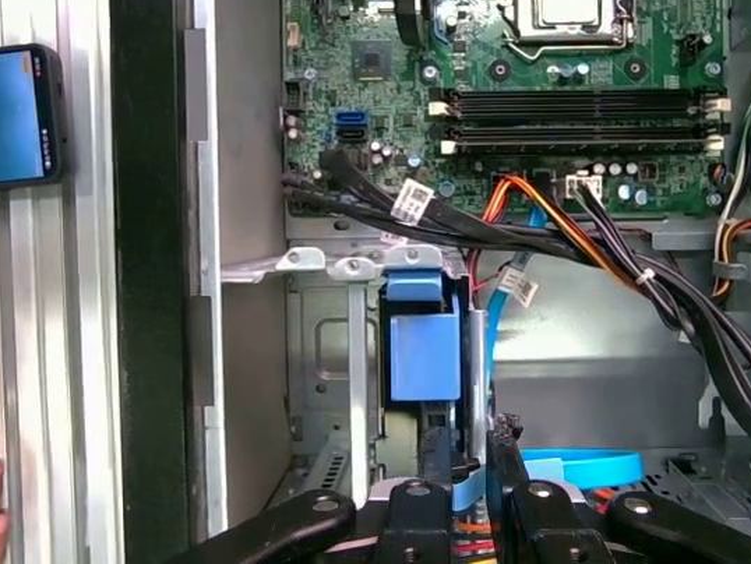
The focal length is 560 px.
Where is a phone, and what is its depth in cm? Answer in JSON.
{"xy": [17, 117], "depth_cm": 31.1}
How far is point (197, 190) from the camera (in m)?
0.157
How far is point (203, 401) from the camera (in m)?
0.158
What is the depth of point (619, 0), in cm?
30.3
